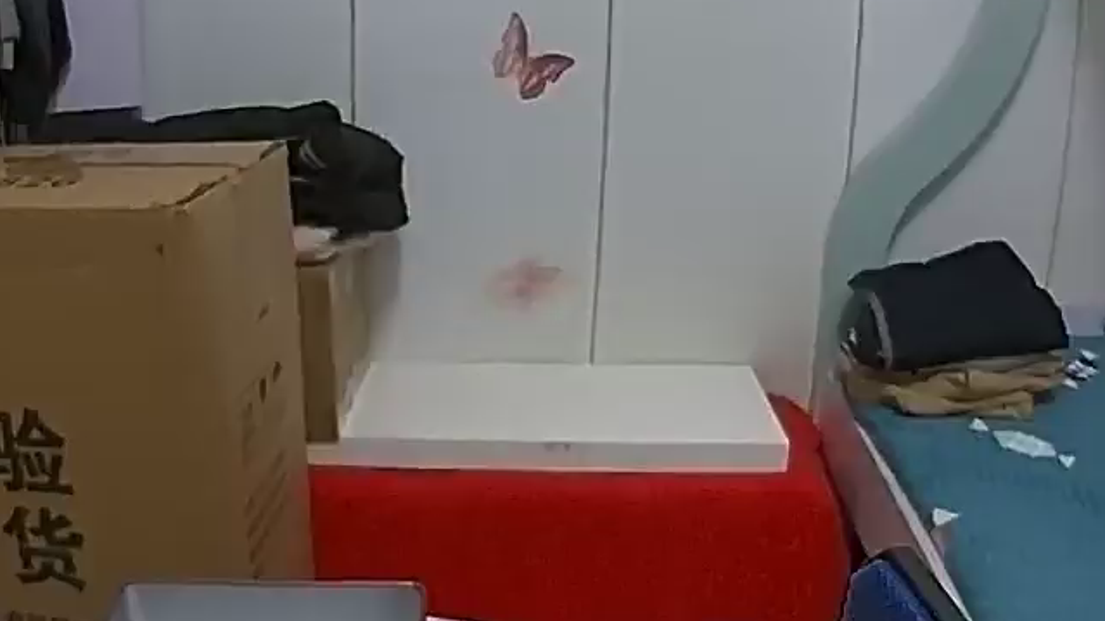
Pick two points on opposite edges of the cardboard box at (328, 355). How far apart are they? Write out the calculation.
Physical span: about 28.1 cm
Edge pixels: (321, 441), (339, 243)
Span in pixels = sqrt((339 - 321)^2 + (441 - 243)^2) = 199 px
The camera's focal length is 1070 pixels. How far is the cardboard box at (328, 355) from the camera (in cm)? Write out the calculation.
Distance from the camera = focal length * physical span / span in pixels = 1070 * 28.1 / 199 = 151.1 cm
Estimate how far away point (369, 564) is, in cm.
149.4
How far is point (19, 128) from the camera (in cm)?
154.4
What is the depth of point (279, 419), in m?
1.258
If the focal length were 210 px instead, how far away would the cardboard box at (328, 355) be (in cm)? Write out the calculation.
Distance from the camera = focal length * physical span / span in pixels = 210 * 28.1 / 199 = 29.7 cm
